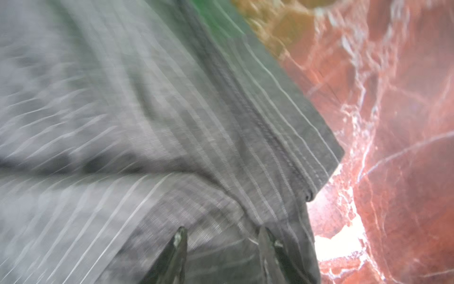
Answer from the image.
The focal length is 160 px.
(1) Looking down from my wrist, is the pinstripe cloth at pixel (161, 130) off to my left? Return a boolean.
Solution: True
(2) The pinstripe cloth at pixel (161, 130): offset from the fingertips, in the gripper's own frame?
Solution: Left 4.3 cm, up 4.1 cm, forward 5.1 cm
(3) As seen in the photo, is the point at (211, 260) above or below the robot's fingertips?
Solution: Below
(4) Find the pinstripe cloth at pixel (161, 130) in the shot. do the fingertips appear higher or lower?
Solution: Lower
